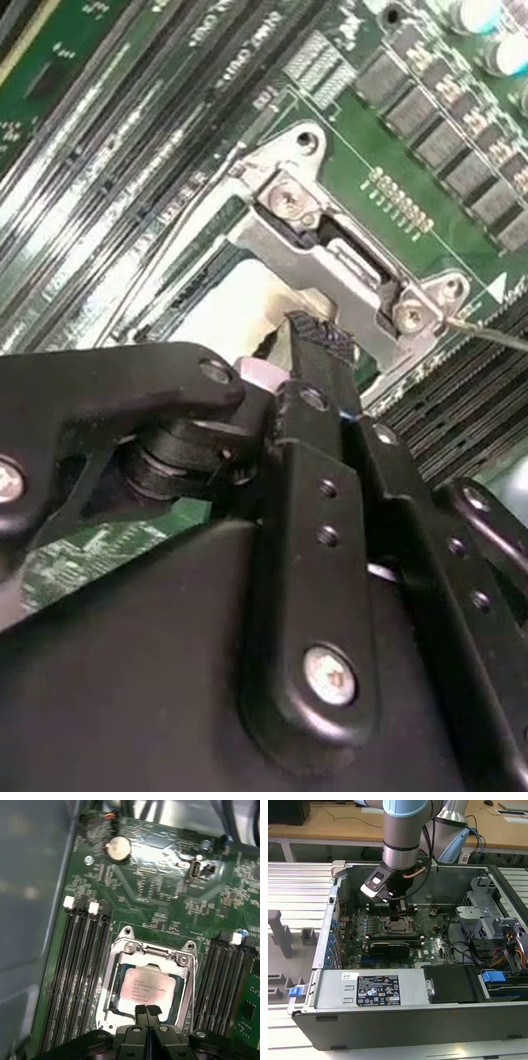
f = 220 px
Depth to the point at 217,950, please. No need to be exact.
approx. 18 cm

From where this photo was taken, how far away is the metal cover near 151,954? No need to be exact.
approx. 18 cm

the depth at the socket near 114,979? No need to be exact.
approx. 18 cm

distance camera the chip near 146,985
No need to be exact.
approx. 18 cm

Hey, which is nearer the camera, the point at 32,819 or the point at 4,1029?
the point at 32,819

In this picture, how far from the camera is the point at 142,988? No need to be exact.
approx. 18 cm

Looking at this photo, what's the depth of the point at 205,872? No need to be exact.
approx. 18 cm

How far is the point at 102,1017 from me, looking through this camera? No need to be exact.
approx. 19 cm

